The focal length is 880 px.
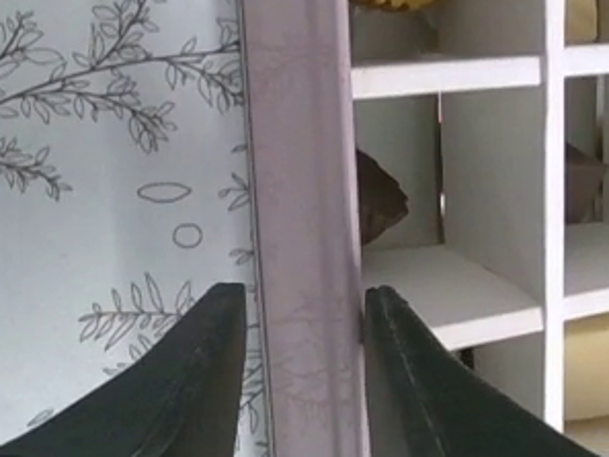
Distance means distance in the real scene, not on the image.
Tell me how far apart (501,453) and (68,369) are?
134 millimetres

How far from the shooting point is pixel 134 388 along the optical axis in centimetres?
9.8

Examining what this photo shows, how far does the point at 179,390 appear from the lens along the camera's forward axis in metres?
0.096

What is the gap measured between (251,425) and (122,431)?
129 mm

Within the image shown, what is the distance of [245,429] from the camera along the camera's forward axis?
0.691ft

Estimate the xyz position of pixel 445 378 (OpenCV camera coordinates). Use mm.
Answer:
(16, 17, 100)

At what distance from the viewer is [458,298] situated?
0.583 feet

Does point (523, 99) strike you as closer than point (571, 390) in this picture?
Yes

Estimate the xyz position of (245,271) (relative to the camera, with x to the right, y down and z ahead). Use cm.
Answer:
(-1.3, 1.0, 20.3)

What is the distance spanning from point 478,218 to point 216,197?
58mm

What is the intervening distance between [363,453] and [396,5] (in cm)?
8.8

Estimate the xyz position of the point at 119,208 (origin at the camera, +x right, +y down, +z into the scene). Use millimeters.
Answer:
(-40, -5, 191)

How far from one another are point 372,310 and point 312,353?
0.132 ft

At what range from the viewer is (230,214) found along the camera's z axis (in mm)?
199

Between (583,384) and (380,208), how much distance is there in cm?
6.0

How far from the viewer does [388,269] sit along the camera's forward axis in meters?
0.199

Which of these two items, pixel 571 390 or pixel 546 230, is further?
pixel 571 390

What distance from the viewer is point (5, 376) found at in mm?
190

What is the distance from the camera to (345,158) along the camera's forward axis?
0.139 meters

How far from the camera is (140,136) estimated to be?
0.189 metres
